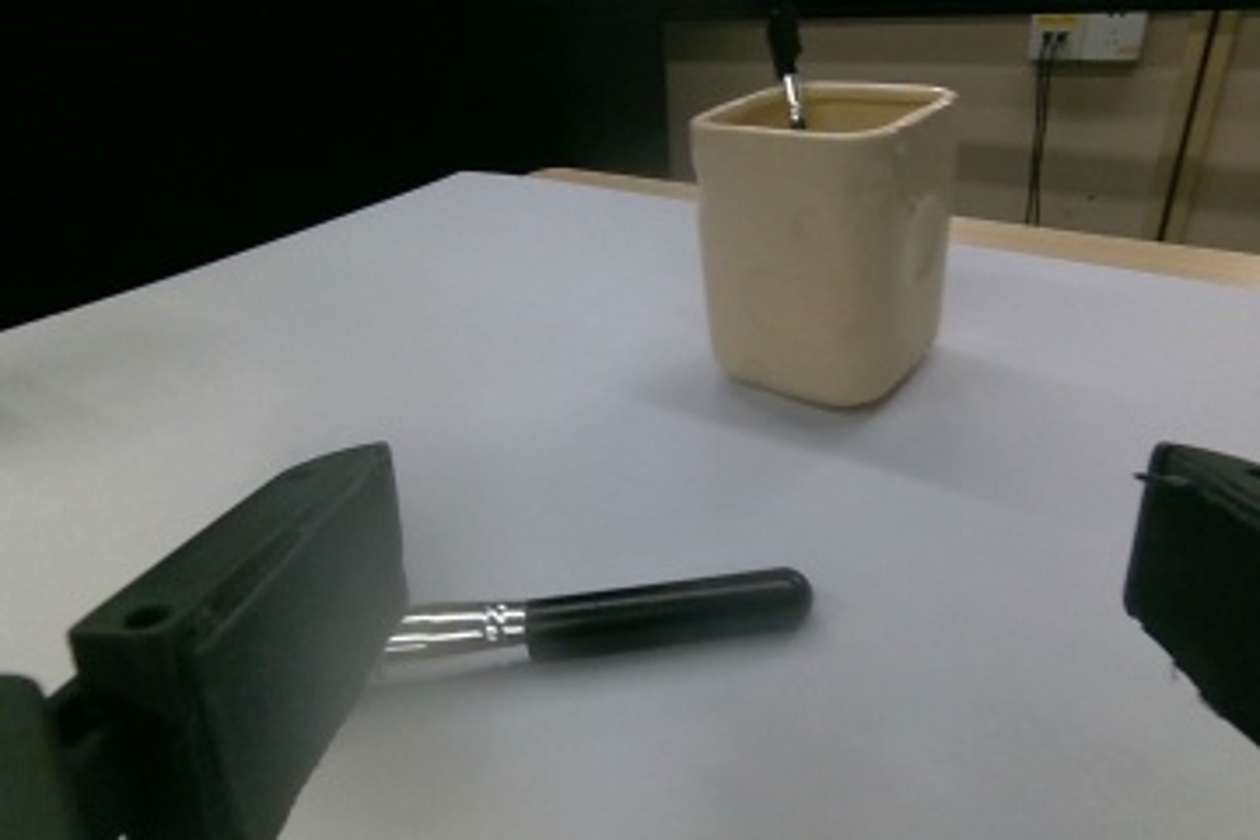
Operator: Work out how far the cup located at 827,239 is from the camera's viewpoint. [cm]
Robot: I'd estimate 26.0 cm.
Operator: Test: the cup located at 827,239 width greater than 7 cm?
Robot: Yep
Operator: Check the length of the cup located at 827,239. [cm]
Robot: It comes to about 13.4 cm.
